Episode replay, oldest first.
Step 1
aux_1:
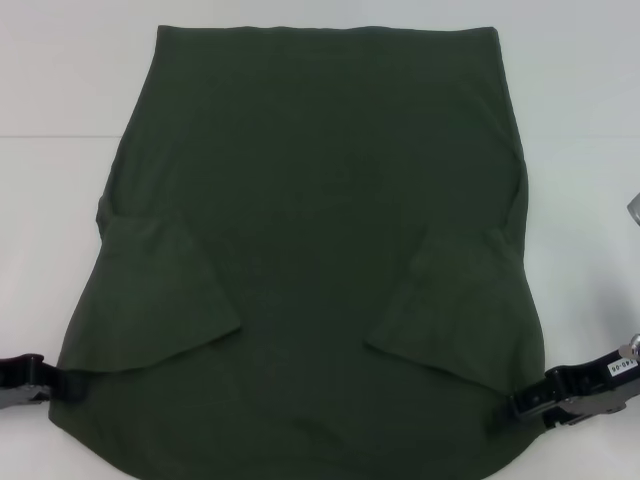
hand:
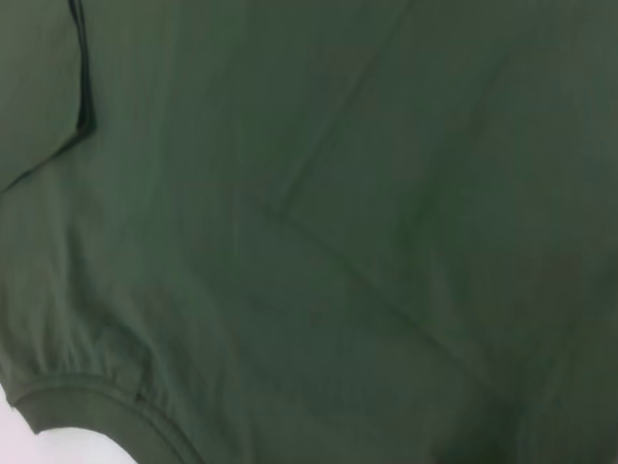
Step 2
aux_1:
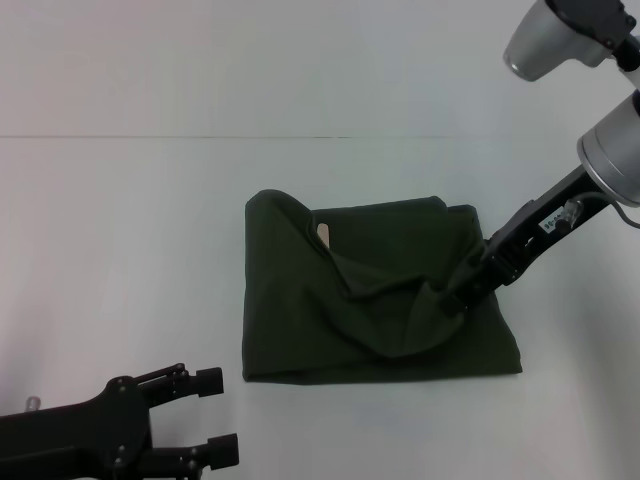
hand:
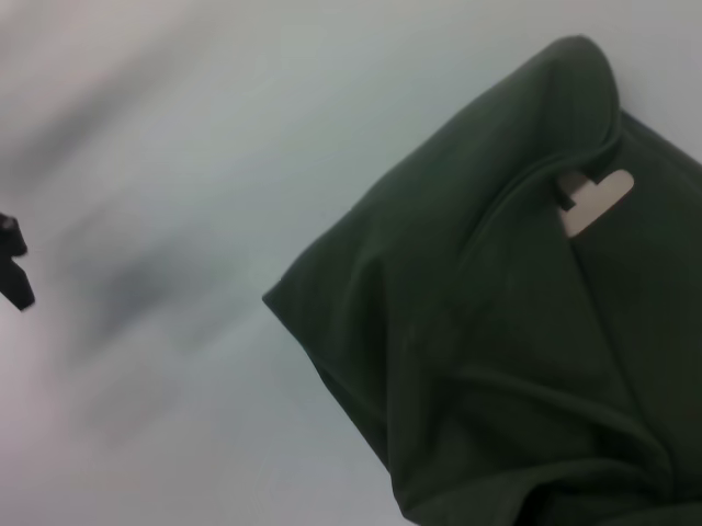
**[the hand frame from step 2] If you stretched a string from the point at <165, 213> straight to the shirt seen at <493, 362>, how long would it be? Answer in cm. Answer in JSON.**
{"result_cm": 25.0}

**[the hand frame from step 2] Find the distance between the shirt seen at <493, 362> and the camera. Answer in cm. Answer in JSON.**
{"result_cm": 27.9}

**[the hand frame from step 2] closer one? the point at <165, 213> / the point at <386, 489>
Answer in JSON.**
{"result": "point at <386, 489>"}

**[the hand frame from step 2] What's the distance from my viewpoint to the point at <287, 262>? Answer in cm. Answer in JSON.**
{"result_cm": 38.8}

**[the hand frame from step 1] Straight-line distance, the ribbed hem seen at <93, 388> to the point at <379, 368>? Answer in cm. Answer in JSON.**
{"result_cm": 16.9}

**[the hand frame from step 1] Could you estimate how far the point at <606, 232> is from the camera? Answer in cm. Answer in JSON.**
{"result_cm": 18.7}

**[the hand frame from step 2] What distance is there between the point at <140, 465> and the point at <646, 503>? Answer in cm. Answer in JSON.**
{"result_cm": 25.1}

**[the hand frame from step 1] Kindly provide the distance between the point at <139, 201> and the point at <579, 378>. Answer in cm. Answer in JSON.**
{"result_cm": 21.7}

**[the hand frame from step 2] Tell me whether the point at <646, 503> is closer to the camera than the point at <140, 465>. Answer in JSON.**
{"result": true}

